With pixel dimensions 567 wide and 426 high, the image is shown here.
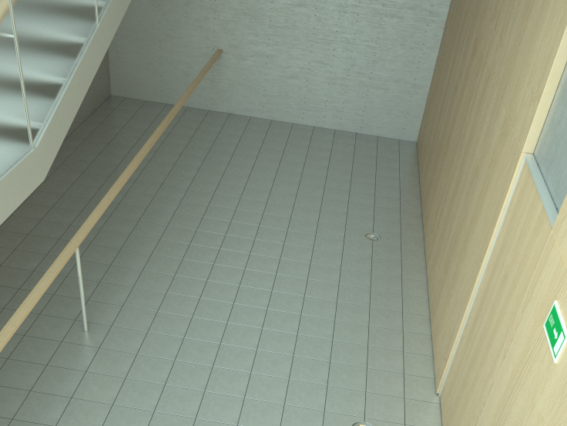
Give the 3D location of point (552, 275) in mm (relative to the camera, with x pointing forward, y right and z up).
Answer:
(3295, 1329, -301)

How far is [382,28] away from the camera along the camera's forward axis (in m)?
10.1

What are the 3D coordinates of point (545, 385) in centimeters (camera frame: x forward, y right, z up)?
(300, 124, -79)

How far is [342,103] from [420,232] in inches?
126

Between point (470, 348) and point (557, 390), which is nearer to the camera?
point (557, 390)

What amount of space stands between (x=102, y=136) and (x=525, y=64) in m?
6.10

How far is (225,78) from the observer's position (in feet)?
34.7

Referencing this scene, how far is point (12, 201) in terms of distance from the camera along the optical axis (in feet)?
14.3

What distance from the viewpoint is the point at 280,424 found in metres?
4.79

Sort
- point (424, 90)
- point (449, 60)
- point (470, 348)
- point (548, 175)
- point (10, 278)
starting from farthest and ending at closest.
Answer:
point (424, 90)
point (449, 60)
point (10, 278)
point (470, 348)
point (548, 175)

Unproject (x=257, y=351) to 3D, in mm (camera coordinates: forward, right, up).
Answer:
(5583, -223, -1161)

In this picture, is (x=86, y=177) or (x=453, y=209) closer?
(x=453, y=209)

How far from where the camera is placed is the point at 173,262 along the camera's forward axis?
266 inches

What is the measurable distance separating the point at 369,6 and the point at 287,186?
2.87 metres

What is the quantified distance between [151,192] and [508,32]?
4242mm

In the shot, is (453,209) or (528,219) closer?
(528,219)

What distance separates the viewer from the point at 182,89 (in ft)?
35.2

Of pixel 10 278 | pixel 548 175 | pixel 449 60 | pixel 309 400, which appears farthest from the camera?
pixel 449 60

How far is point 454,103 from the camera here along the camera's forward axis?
25.0ft

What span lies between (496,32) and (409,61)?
4.05 metres

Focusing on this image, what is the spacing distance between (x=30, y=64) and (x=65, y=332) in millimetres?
2123

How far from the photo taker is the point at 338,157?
9710mm

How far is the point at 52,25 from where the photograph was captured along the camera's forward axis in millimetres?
4894
